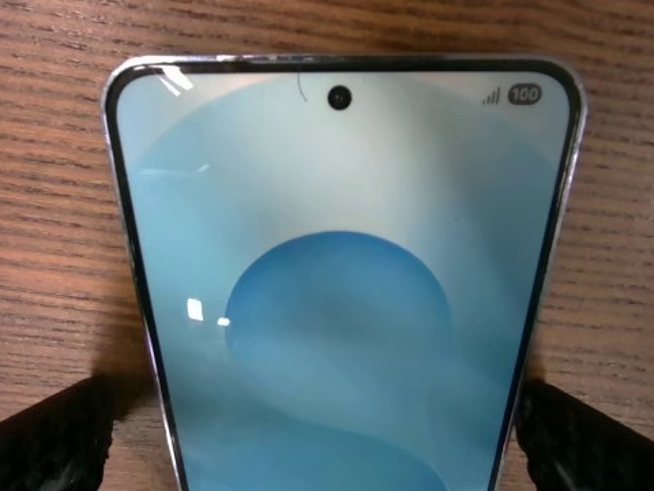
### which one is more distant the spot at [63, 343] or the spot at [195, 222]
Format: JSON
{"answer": "spot at [63, 343]"}

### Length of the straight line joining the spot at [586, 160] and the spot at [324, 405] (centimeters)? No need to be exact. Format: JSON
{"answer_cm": 7}

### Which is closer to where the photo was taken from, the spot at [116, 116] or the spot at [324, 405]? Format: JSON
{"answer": "spot at [116, 116]"}

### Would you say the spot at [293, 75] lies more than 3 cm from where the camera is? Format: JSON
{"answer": true}

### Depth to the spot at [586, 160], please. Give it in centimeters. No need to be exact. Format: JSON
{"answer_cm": 8}

